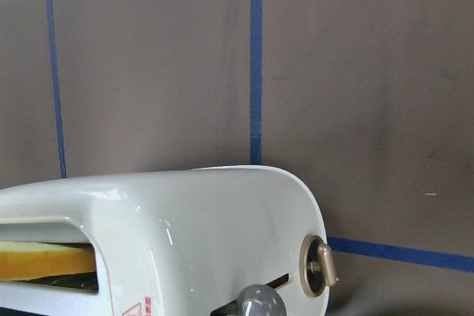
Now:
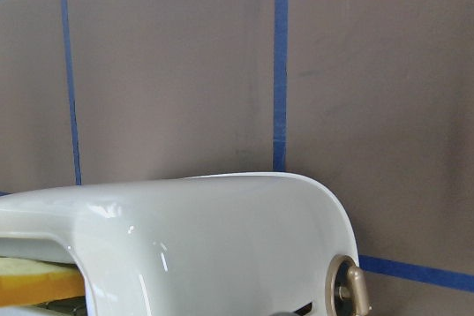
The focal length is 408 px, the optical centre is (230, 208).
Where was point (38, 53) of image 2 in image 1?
[22, 54]
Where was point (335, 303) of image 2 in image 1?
[308, 276]
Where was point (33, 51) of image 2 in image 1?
[17, 52]
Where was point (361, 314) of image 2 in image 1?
[329, 285]
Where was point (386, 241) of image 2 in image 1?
[349, 224]
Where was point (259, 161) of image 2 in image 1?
[238, 155]
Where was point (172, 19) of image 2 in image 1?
[156, 26]
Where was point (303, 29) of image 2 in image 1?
[276, 39]
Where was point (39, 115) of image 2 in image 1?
[22, 114]
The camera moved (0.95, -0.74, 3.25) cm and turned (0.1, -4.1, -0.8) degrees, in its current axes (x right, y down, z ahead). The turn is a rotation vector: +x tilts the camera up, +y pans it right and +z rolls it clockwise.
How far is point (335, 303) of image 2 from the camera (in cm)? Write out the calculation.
Same point in image 1: (308, 276)
Lens distortion: small
Without the rotation = (308, 276) rotated by (-0.1, 4.1, 0.8) degrees = (338, 279)
Shift in y = 279 − 303 = -24 px
Pixels from centre = 279 − 208 = 71 px
Depth = (focal length × move down − pixels from centre × move ahead) ÷ shift = (408 × (-0.74) − 71 × 3.25) ÷ (-24) = (-301.92 − 230.75) ÷ (-24) = -532.67 ÷ (-24) = 22.2 cm
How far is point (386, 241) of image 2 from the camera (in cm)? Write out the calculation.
Same point in image 1: (349, 224)
Lens distortion: small
Without the rotation = (349, 224) rotated by (-0.1, 4.1, 0.8) degrees = (381, 227)
Shift in y = 227 − 241 = -14 px
Pixels from centre = 227 − 208 = 19 px
Depth = (focal length × move down − pixels from centre × move ahead) ÷ shift = (408 × (-0.74) − 19 × 3.25) ÷ (-14) = (-301.92 − 61.75) ÷ (-14) = -363.67 ÷ (-14) = 26.0 cm
